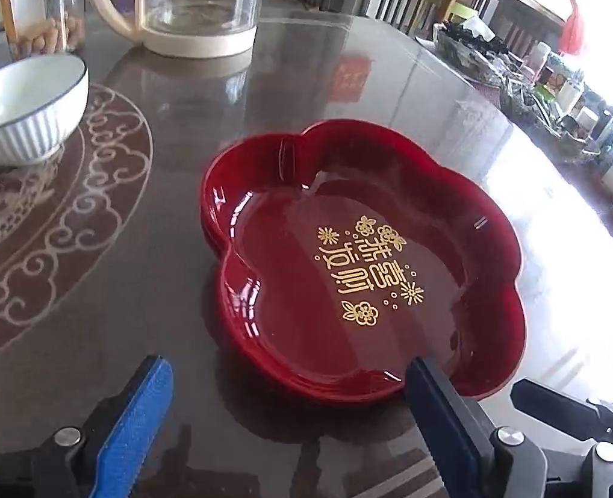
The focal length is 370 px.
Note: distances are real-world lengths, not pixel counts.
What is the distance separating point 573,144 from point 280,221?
613 millimetres

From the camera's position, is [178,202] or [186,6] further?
[186,6]

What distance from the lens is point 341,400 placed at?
0.14m

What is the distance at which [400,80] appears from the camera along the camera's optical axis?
0.44 m

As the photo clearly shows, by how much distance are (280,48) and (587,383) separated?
0.48m

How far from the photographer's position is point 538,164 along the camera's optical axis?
401mm

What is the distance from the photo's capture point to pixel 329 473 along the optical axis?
0.497 ft

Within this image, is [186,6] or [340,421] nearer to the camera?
[340,421]

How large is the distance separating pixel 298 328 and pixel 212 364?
0.05m

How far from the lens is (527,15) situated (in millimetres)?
2170

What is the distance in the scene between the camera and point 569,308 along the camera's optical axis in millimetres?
257

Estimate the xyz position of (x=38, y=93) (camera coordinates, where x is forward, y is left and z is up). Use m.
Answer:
(0.225, 0.216, 0.131)

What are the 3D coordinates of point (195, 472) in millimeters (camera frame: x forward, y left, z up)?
(138, 49, -100)

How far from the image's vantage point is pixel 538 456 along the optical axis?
2.41 inches

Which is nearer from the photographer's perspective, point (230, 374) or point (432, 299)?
point (230, 374)

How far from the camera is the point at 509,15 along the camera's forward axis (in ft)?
7.57

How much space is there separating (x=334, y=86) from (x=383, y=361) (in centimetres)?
31.4

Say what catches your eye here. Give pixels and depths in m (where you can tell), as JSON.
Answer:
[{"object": "dark round table", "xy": [174, 120], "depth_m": 0.285}, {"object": "clear jar", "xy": [41, 0]}, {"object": "ribbed white bowl", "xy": [20, 108], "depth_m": 0.221}]
